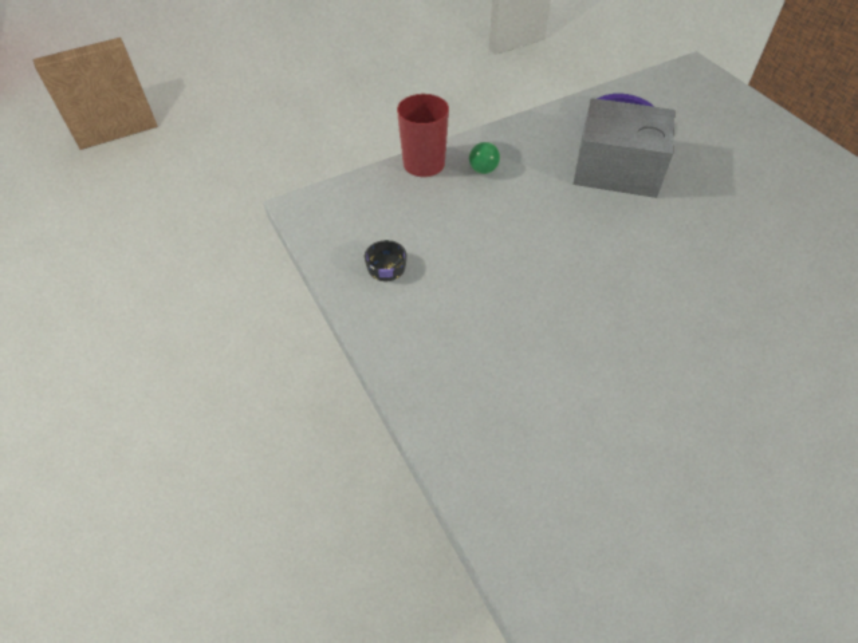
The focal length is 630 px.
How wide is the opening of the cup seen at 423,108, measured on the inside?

~6.4cm

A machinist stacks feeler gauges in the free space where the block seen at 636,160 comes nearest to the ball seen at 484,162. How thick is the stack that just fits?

~10.2cm

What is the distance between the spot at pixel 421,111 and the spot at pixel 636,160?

~28.9cm

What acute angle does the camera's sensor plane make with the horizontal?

~37°

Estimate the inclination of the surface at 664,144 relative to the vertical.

~84°

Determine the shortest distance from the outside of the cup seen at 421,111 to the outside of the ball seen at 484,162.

~3.2cm

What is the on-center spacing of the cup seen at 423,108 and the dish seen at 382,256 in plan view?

~20.1cm

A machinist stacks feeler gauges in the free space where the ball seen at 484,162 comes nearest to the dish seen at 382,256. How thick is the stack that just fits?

~17.4cm

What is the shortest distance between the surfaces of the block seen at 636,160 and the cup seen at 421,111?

~17.4cm

